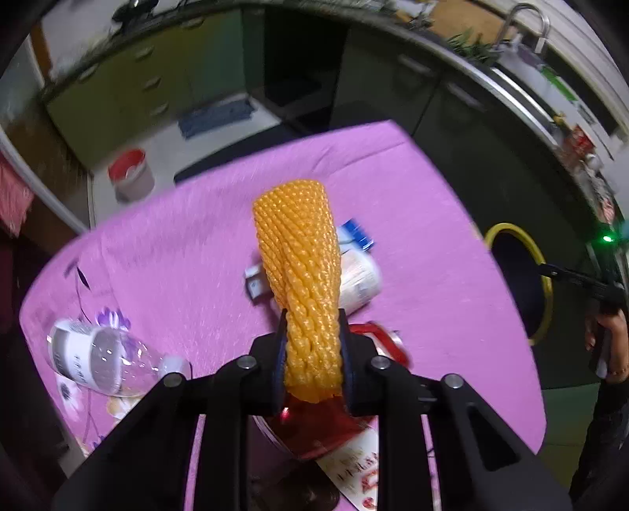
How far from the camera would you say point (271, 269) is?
5.22 inches

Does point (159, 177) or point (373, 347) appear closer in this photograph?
point (373, 347)

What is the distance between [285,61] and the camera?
36.75 inches

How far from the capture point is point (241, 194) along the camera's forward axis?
0.237 meters

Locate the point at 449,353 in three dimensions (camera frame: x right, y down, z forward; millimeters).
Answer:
(143, 100, 209)

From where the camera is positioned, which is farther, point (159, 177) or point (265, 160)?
point (159, 177)

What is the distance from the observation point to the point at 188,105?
122.4cm

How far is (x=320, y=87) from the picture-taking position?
90.0 centimetres

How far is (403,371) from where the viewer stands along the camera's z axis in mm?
71

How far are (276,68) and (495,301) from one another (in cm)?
142.4

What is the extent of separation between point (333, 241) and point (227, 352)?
14.0cm

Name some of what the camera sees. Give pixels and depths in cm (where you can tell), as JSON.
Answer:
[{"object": "red soda can", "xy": [326, 425], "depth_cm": 12.8}, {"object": "purple flowered cloth", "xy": [189, 252], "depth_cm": 21.6}, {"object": "clear plastic bottle", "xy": [98, 356]}, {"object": "orange foam net sleeve", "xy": [303, 271]}, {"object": "white cup", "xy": [360, 275], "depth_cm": 18.7}, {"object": "dark countertop", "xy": [491, 75]}]

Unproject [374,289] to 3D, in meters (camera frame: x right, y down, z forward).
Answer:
(0.052, 0.026, 0.194)

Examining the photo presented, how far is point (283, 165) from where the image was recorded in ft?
0.825

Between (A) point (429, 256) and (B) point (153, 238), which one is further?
(A) point (429, 256)

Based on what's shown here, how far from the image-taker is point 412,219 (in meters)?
0.263

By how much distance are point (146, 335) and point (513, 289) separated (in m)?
0.632

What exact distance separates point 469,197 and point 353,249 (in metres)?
0.701
